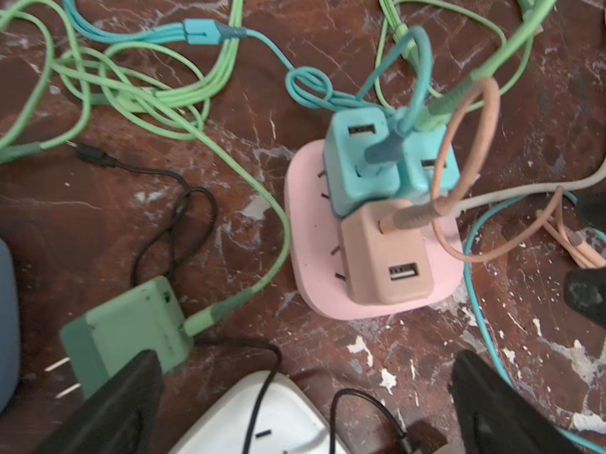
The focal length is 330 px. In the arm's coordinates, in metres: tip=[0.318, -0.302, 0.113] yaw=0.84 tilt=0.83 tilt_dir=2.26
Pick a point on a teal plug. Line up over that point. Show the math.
Teal plug: at (359, 128)
Where the gripper would land: (275, 342)
Error right in the image: about 0.030 m
Error up in the image: about 0.090 m
Image right, in the arm's axes = (cos(yaw), sin(yaw)) = (cos(0.84), sin(0.84)) = (0.667, 0.745)
Image up, in the arm's axes = (-sin(yaw), cos(yaw)) = (-0.745, 0.667)
Move = error right * image right + error up * image up = 0.030 * (0.667, 0.745) + 0.090 * (-0.745, 0.667) = (-0.047, 0.082) m
New position = tip + move = (0.318, -0.302) + (-0.047, 0.082) = (0.271, -0.220) m
Distance to move = sqrt((-0.047)^2 + 0.082^2) = 0.095 m
Already lined up (within 0.02 m)? 0.095 >= 0.02, so no
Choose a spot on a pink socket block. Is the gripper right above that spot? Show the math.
Pink socket block: at (316, 258)
Where the gripper would land: (275, 342)
Error right in the image: about 0.019 m
Error up in the image: about 0.041 m
Image right, in the arm's axes = (cos(yaw), sin(yaw)) = (cos(0.84), sin(0.84)) = (0.667, 0.745)
Image up, in the arm's axes = (-sin(yaw), cos(yaw)) = (-0.745, 0.667)
Move = error right * image right + error up * image up = 0.019 * (0.667, 0.745) + 0.041 * (-0.745, 0.667) = (-0.018, 0.042) m
New position = tip + move = (0.318, -0.302) + (-0.018, 0.042) = (0.300, -0.260) m
Distance to move = sqrt((-0.018)^2 + 0.042^2) = 0.046 m
Lined up (within 0.02 m)? 0.046 >= 0.02, so no
